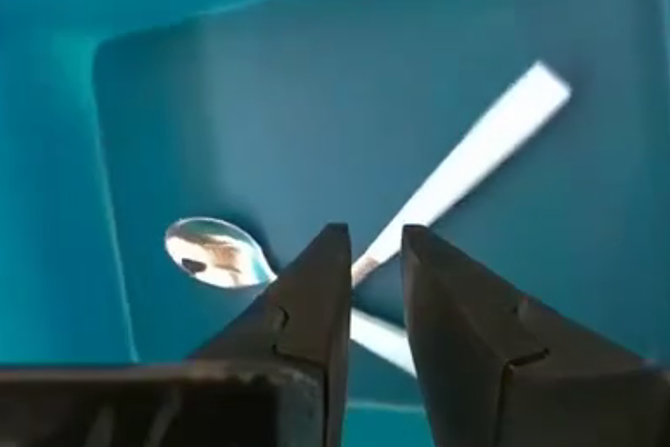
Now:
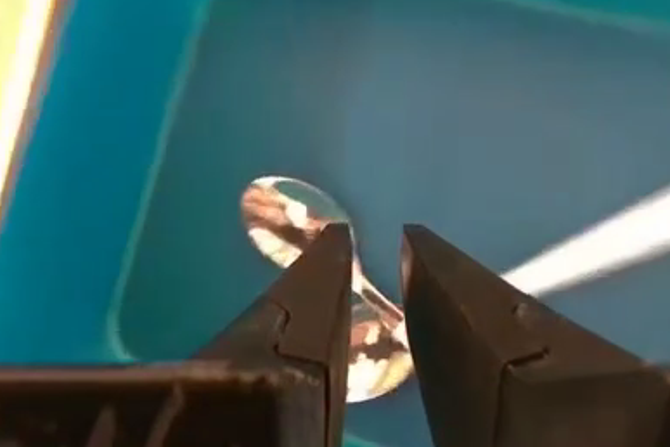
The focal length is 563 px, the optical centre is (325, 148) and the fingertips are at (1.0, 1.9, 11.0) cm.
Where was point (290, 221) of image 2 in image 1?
[213, 252]
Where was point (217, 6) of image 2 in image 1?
[98, 87]
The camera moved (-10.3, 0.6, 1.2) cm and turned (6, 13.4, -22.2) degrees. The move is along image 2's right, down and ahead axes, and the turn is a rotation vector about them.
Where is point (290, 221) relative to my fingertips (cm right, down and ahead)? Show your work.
Same point in image 1: (213, 252)
Lens distortion: small
Corrected for the turn = (213, 252) rotated by (-6, -13.4, 22.2) degrees = (18, 242)
Disparity in x = 18 - 290 = -272 px
Pixels from centre = 18 - 325 = -307 px
Depth = (focal length * move right - pixels from centre * move ahead) / disparity = (563 * (-10.3) - (-307) * 1.2) / (-272) = (-5798.9 - (-368.4)) / (-272) = -5430.5 / (-272) = 20.0 cm
Right of the camera = (x - centre x) * depth / focal length = (290 - 325) * 20.0 / 563 = -1.2 cm
Down from the camera = (y - centre y) * depth / focal length = (221 - 148) * 20.0 / 563 = 2.6 cm
Offset = (right, down, depth) - fingertips = (-1.2, 2.6, 20.0) - (1.0, 1.9, 11.0) = (-2.2, 0.7, 9.0) cm
If I closed now, would that point be between the fingertips? no
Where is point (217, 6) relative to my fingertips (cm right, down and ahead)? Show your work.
Same point in image 1: (98, 87)
Lens distortion: small
Corrected for the turn = (98, 87) rotated by (-6, -13.4, 22.2) degrees = (-31, 24)
Disparity in x = -31 - 217 = -248 px
Pixels from centre = -31 - 325 = -356 px
Depth = (focal length * move right - pixels from centre * move ahead) / disparity = (563 * (-10.3) - (-356) * 1.2) / (-248) = (-5798.9 - (-427.2)) / (-248) = -5371.7 / (-248) = 21.7 cm
Right of the camera = (x - centre x) * depth / focal length = (217 - 325) * 21.7 / 563 = -4.2 cm
Down from the camera = (y - centre y) * depth / focal length = (6 - 148) * 21.7 / 563 = -5.5 cm
Offset = (right, down, depth) - fingertips = (-4.2, -5.5, 21.7) - (1.0, 1.9, 11.0) = (-5.2, -7.4, 10.7) cm
If I closed now, would that point be between the fingertips? no
